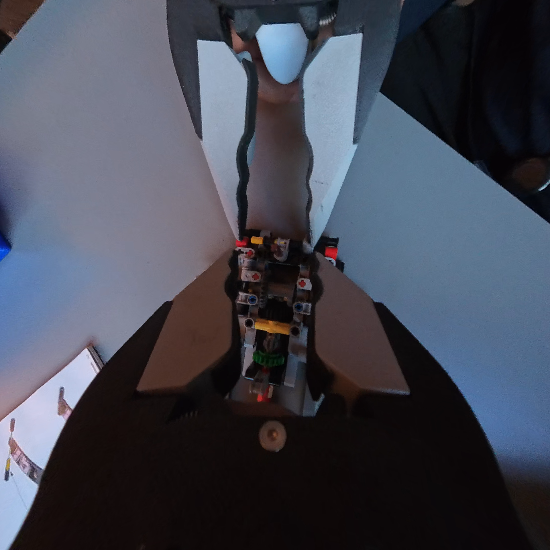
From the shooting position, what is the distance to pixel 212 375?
0.219 ft

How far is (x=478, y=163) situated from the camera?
0.21 meters

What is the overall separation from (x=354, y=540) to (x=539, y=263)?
20.8 cm

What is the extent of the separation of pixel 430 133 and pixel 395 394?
0.649 feet

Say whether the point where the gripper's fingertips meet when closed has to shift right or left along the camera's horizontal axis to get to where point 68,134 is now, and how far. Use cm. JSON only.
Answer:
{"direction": "left", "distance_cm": 21.1}

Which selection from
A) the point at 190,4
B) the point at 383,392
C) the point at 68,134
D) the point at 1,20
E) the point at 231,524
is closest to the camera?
the point at 231,524

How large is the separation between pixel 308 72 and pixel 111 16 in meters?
0.29

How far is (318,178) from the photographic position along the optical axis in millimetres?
127

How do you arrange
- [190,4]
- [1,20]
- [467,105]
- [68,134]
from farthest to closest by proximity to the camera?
[1,20]
[68,134]
[467,105]
[190,4]

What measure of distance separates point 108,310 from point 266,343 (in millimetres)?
157

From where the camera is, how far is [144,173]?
21.6 centimetres

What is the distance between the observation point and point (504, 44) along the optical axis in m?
0.19

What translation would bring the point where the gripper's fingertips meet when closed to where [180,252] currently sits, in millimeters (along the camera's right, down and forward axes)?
(-83, -5, 51)

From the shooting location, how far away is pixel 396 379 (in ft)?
0.21

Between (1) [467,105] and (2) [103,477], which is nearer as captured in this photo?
(2) [103,477]

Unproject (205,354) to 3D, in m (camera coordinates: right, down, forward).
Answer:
(-0.022, 0.025, 0.072)

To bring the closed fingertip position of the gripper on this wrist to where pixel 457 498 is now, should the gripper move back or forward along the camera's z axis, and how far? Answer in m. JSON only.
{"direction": "back", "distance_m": 0.110}

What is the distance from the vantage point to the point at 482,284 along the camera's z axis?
0.16 metres

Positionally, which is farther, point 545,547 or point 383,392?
point 545,547

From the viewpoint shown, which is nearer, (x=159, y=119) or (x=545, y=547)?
(x=545, y=547)

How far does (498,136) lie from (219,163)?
9.28 inches

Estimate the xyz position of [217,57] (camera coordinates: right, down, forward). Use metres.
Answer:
(-0.027, -0.101, 0.107)

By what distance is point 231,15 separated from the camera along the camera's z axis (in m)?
0.11

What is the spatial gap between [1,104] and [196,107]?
1.031 ft

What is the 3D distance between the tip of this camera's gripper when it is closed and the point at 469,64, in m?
0.27

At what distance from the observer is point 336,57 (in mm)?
101

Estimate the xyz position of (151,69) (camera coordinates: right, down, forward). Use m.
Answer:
(-0.120, -0.200, 0.224)
